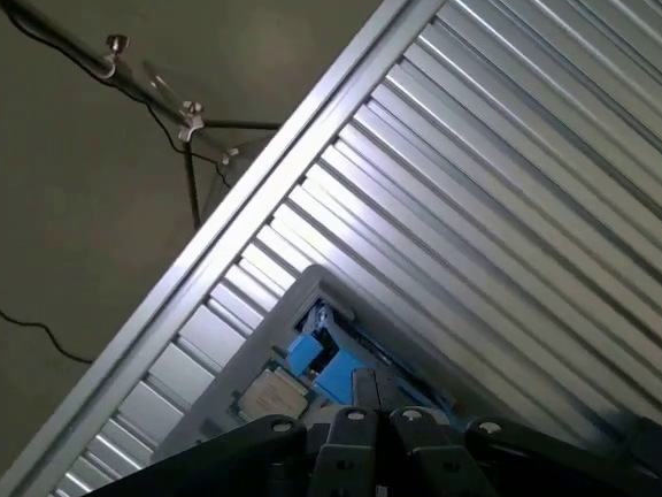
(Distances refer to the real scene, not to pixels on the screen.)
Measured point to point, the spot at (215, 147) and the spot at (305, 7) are 45.5 centimeters apart.
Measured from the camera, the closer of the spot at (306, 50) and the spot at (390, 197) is the spot at (390, 197).
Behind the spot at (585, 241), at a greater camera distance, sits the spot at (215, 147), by 74.4 centimeters.
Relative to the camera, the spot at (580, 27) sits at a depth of 35.1 centimeters.
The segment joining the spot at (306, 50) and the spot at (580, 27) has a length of 94.9 centimeters.
